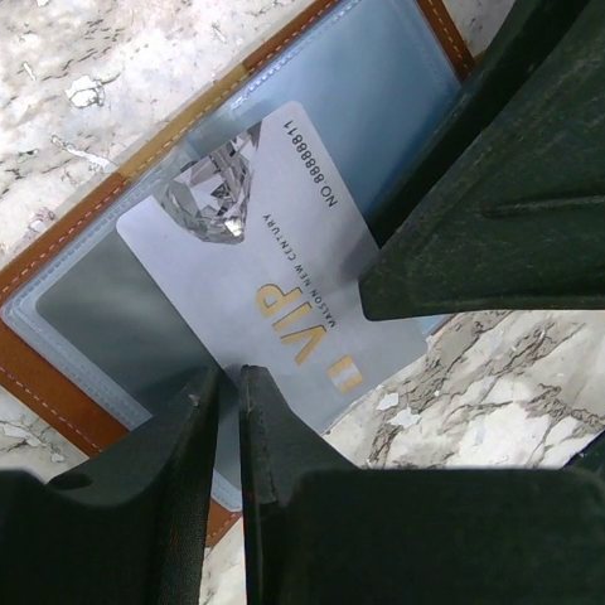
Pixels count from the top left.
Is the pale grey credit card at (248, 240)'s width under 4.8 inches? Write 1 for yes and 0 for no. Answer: 1
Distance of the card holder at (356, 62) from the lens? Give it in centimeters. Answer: The depth is 14.8 centimeters.
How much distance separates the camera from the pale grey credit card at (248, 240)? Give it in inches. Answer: 5.6 inches or so.
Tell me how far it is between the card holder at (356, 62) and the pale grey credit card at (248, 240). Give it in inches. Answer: I get 2.3 inches.
